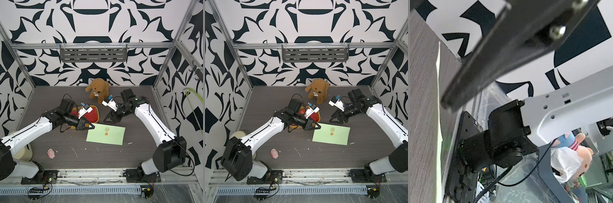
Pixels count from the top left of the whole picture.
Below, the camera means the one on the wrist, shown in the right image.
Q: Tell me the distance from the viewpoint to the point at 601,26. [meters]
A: It's roughly 0.697 meters from the lens.
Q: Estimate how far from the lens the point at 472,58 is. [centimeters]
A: The point at 472,58 sits about 10.0 centimeters away.
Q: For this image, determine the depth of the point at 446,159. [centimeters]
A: Looks like 43.7 centimeters.
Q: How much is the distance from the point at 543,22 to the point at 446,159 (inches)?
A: About 14.9 inches.
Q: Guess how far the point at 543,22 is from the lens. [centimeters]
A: Close to 10.2 centimeters.
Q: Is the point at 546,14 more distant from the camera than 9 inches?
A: nope
